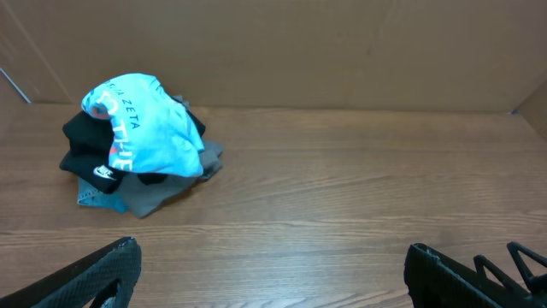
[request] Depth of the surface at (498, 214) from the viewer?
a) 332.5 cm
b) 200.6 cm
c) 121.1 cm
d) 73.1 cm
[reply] d
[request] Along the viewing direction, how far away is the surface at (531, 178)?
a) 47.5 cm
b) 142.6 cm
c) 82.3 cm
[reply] c
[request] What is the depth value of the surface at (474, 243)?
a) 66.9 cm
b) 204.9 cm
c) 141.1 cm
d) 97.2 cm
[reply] a
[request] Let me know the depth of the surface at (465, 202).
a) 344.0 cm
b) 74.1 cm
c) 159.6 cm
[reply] b
